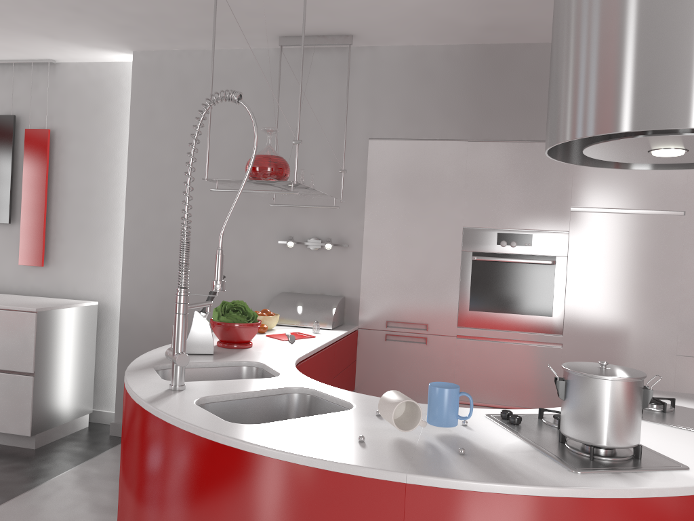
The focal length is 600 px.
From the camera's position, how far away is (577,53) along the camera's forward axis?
1541 mm

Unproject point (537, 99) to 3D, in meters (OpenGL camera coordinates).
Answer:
(1.11, 0.93, -3.48)

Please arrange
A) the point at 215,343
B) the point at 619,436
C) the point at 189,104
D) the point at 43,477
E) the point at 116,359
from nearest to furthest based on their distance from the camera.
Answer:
the point at 619,436 → the point at 215,343 → the point at 43,477 → the point at 189,104 → the point at 116,359

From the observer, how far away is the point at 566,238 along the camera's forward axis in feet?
11.3

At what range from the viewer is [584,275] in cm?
343

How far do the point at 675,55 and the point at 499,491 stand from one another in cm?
104

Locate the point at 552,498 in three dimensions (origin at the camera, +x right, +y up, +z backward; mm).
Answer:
(415, -482, -1216)

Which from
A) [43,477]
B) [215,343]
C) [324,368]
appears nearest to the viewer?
[215,343]

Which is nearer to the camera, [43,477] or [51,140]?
[43,477]

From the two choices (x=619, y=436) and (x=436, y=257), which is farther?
(x=436, y=257)

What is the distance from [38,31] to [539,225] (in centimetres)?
330

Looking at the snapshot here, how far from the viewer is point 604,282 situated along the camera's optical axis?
3.40 m

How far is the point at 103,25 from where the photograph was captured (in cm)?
359

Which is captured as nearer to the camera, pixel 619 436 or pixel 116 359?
pixel 619 436

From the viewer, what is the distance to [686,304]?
3.31 meters

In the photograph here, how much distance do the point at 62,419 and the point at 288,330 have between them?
5.91 feet

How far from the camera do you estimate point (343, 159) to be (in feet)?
11.6

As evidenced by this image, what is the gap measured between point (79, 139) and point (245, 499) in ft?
12.3

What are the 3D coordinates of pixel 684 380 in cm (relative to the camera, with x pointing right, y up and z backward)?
(186, -66, -332)

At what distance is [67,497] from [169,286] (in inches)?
55.6

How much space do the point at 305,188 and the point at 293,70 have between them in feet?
4.06

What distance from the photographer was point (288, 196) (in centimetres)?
339

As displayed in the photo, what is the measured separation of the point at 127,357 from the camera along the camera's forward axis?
4.06 meters
